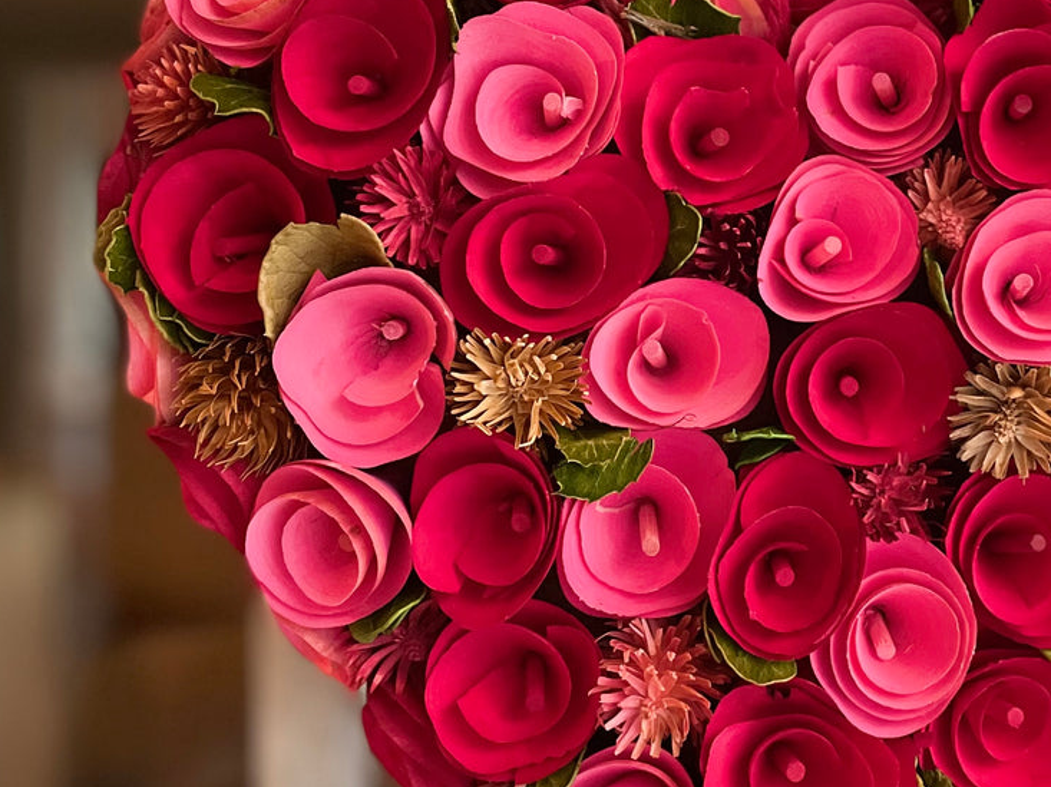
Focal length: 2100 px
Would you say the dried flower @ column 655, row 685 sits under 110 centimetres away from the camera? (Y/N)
Y

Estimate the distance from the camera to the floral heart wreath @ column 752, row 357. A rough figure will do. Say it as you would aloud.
Forty-seven centimetres

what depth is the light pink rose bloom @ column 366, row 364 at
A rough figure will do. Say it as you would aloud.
Forty-six centimetres

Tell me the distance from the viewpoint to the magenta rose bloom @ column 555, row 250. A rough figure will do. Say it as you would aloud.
Forty-six centimetres

